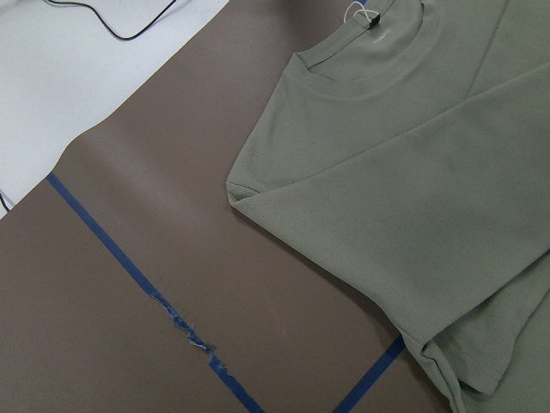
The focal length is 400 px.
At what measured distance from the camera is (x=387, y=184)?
1.298ft

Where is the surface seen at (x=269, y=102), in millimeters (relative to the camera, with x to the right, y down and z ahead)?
(-7, -118, 446)

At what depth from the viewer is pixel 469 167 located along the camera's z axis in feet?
1.270

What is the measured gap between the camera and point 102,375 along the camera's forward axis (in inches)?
15.20

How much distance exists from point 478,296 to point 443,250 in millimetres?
48

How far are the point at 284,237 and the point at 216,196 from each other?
0.086 meters

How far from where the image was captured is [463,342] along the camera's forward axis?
0.341m

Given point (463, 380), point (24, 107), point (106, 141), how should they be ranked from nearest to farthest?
point (463, 380) → point (106, 141) → point (24, 107)

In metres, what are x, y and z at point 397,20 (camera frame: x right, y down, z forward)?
(0.138, -0.213, 0.451)

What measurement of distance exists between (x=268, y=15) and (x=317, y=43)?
74 millimetres

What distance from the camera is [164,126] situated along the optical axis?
0.458 meters

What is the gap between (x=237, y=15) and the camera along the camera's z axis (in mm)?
489

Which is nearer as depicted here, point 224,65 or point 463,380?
point 463,380

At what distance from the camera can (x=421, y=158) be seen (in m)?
0.397

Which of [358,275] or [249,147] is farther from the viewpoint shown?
[249,147]

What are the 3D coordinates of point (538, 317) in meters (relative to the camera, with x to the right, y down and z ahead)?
(0.227, 0.093, 0.343)

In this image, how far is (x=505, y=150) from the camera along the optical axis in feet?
1.266

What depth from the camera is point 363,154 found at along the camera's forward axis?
1.344 ft

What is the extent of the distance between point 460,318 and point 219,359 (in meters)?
0.219

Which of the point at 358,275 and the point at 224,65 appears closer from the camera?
the point at 358,275

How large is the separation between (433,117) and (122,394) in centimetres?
40.9

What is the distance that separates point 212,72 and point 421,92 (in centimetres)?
23.5

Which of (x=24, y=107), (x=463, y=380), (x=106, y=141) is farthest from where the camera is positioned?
(x=24, y=107)
